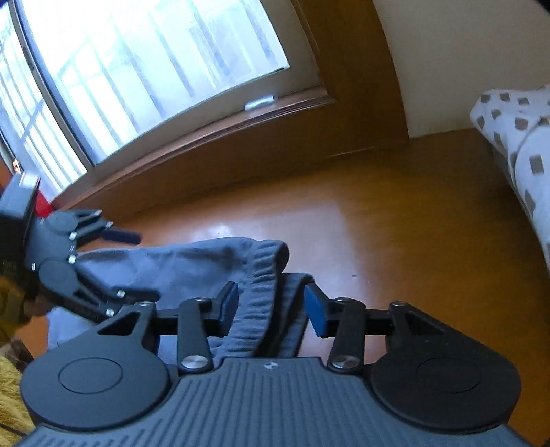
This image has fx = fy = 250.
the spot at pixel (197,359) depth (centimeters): 6
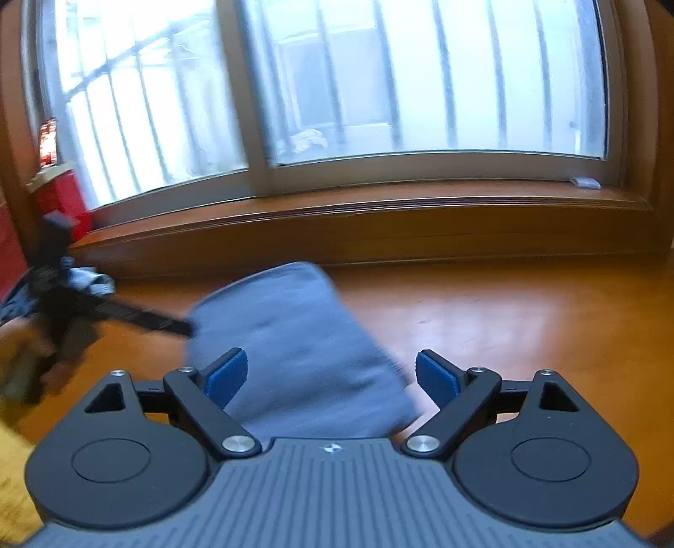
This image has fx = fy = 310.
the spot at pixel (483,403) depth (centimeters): 6
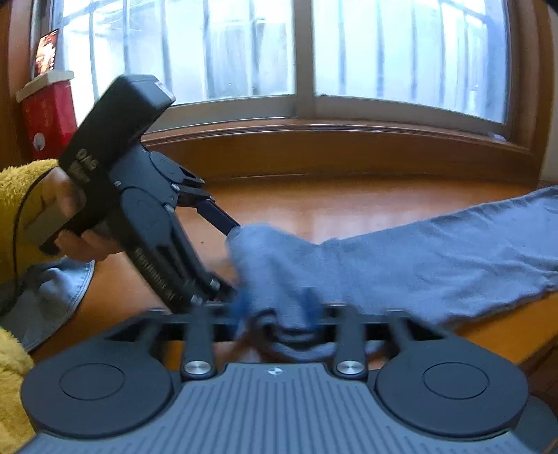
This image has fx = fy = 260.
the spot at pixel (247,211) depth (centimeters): 40
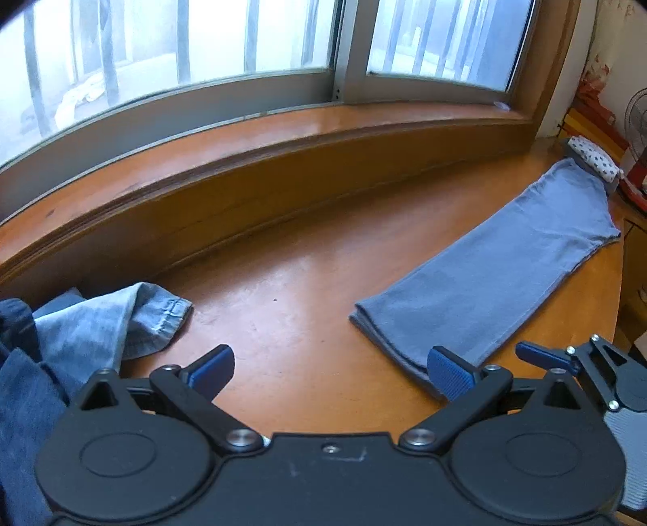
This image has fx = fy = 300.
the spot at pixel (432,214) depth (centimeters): 39
